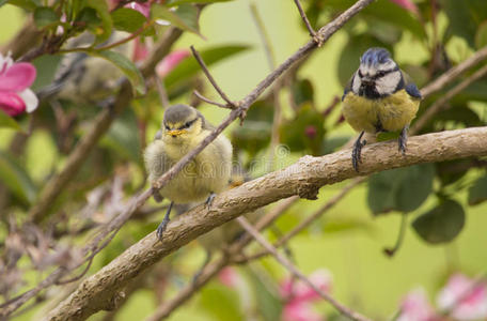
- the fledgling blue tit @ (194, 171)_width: 5 cm
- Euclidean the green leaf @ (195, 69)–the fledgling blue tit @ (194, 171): 15 cm
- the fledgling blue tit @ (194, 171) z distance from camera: 58 cm
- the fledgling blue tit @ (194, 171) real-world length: 9 cm
